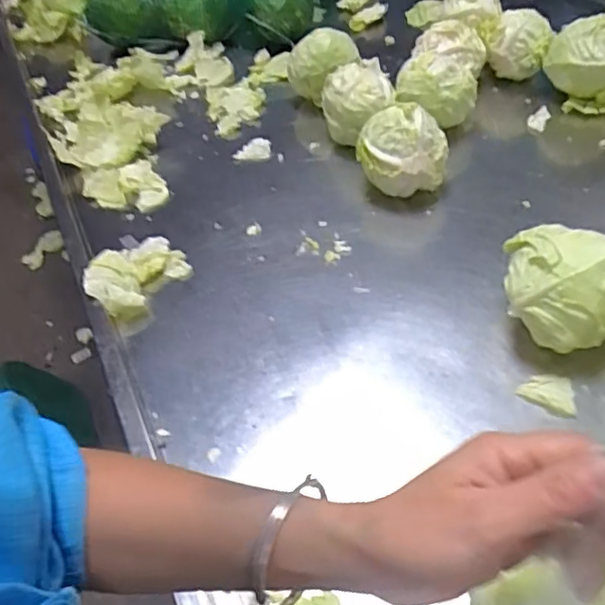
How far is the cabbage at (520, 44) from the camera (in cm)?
96.5
